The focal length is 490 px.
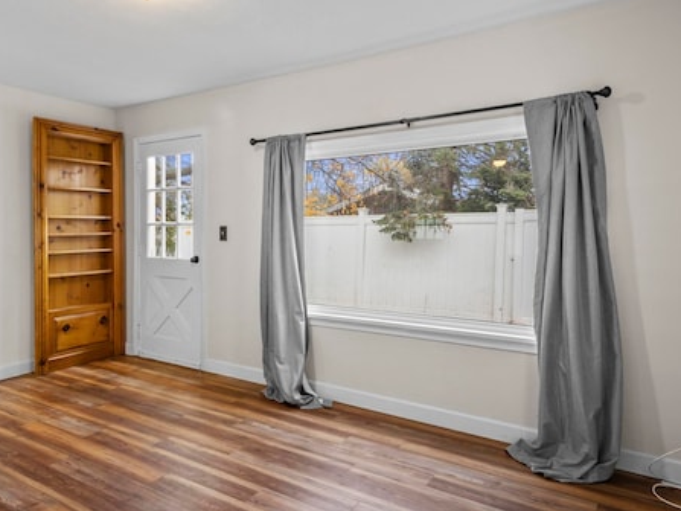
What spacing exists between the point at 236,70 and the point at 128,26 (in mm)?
1018

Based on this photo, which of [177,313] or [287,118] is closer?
[287,118]

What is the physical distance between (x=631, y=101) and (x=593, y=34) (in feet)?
1.41

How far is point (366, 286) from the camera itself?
12.2 feet

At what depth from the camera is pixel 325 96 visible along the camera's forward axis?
3.63m

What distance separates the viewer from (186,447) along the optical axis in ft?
9.39

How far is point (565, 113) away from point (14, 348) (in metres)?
4.55

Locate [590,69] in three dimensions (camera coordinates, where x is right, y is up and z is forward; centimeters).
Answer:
(135, 102, 281)

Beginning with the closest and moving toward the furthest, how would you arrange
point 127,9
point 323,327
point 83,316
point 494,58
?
point 127,9 → point 494,58 → point 323,327 → point 83,316

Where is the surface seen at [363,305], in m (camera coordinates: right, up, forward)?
(0.16, -0.37, 3.72)

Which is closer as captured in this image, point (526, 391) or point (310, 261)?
point (526, 391)

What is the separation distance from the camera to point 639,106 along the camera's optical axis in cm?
270

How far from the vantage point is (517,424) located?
10.2 ft

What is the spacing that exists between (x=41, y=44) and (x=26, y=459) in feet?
8.45

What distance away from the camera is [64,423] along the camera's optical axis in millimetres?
3120

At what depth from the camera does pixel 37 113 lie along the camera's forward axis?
4.10 metres

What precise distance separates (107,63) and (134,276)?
7.10ft

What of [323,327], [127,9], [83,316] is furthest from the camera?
[83,316]

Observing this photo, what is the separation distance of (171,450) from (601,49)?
10.7 ft

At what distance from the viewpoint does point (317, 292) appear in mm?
3900

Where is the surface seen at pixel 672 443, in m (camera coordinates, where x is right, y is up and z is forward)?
(1.66, -0.94, 2.74)

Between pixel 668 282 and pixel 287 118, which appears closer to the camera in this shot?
pixel 668 282

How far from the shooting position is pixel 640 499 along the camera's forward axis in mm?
2572
